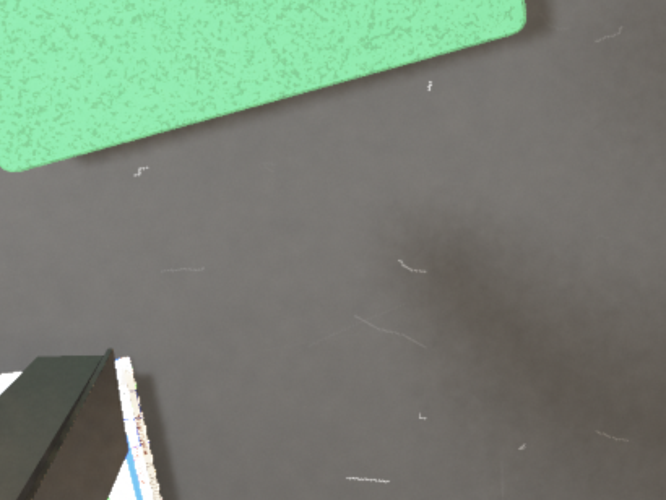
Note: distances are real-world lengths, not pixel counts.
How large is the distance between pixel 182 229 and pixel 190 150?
0.072 ft

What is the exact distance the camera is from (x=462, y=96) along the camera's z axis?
0.221 m

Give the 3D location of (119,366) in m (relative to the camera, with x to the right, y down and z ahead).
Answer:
(-0.056, 0.030, 0.250)

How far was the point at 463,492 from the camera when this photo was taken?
11.72 inches

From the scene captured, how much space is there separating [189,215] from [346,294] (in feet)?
0.157

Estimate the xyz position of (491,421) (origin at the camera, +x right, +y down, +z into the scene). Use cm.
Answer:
(4.8, 5.2, 28.2)

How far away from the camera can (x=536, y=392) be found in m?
0.278

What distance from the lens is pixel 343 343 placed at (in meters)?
0.257

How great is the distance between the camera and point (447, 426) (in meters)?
0.280

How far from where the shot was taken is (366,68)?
0.615 ft

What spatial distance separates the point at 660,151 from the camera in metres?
0.237

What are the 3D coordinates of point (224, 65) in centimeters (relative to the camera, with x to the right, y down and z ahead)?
(-2.1, -3.6, 18.3)

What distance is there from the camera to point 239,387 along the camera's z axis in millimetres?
261

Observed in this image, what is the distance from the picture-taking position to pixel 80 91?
183 mm
